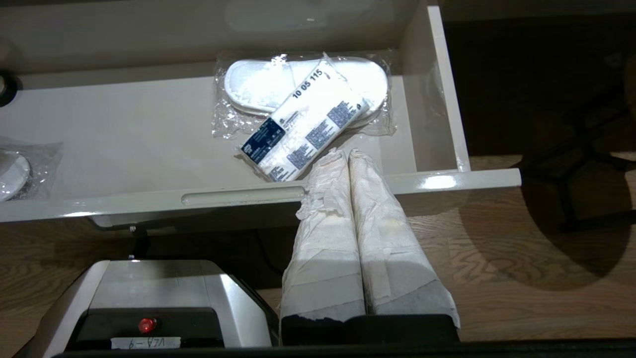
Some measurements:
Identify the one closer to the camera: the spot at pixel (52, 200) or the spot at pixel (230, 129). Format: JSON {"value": "spot at pixel (52, 200)"}
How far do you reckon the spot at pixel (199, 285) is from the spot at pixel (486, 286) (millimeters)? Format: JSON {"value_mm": 736}
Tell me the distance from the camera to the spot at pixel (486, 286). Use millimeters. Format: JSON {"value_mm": 870}
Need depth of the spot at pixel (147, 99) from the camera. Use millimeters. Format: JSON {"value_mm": 569}
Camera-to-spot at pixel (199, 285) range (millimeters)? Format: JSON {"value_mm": 628}
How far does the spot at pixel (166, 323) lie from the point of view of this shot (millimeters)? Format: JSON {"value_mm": 608}
